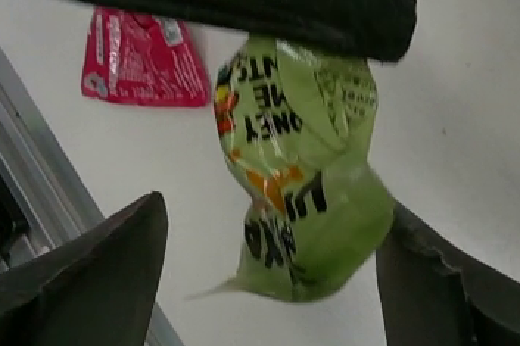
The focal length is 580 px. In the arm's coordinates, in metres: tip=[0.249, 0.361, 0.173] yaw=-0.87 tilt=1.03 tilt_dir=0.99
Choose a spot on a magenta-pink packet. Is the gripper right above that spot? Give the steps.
Magenta-pink packet: pixel (137, 59)
Going straight down, the gripper lands at: (415, 203)
Offset right in the picture ≈ -0.167 m
Offset up in the picture ≈ 0.084 m
Picture right, in the arm's axes = (cos(yaw), sin(yaw)) = (cos(-0.87), sin(-0.87)) = (0.645, -0.764)
Picture up, in the arm's axes = (-sin(yaw), cos(yaw)) = (0.764, 0.645)
Move = offset right · picture right + offset up · picture up = -0.167 · (0.645, -0.764) + 0.084 · (0.764, 0.645) = (-0.044, 0.182) m
Target = tip + move = (0.249, 0.361) + (-0.044, 0.182) = (0.205, 0.543) m
Distance to move = √((-0.044)² + 0.182²) = 0.187 m
Lined up (within 0.02 m)? 0.187 ≥ 0.02, so no
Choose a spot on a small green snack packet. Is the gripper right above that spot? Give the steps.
Small green snack packet: pixel (301, 171)
Going straight down, the gripper lands at: (415, 203)
Offset right in the picture ≈ 0.019 m (measured in the arm's xy plane; from this camera angle, the point appears left of the landing spot)
Offset up in the picture ≈ 0.009 m
Picture right, in the arm's axes = (cos(yaw), sin(yaw)) = (cos(-0.87), sin(-0.87)) = (0.645, -0.764)
Picture up, in the arm's axes = (-sin(yaw), cos(yaw)) = (0.764, 0.645)
Move = offset right · picture right + offset up · picture up = 0.019 · (0.645, -0.764) + 0.009 · (0.764, 0.645) = (0.019, -0.009) m
Target = tip + move = (0.249, 0.361) + (0.019, -0.009) = (0.268, 0.352) m
Distance to move = √(0.019² + (-0.009)²) = 0.021 m
Lined up (within 0.02 m)? 0.021 ≥ 0.02, so no
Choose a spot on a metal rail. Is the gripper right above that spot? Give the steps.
Metal rail: pixel (43, 198)
Going straight down, the gripper lands at: (415, 203)
Offset right in the picture ≈ -0.275 m
Offset up in the picture ≈ -0.001 m
Picture right, in the arm's axes = (cos(yaw), sin(yaw)) = (cos(-0.87), sin(-0.87)) = (0.645, -0.764)
Picture up, in the arm's axes = (-sin(yaw), cos(yaw)) = (0.764, 0.645)
Move = offset right · picture right + offset up · picture up = -0.275 · (0.645, -0.764) + (-0.001) · (0.764, 0.645) = (-0.178, 0.209) m
Target = tip + move = (0.249, 0.361) + (-0.178, 0.209) = (0.071, 0.570) m
Distance to move = √((-0.178)² + 0.209²) = 0.275 m
Lined up (within 0.02 m)? 0.275 ≥ 0.02, so no
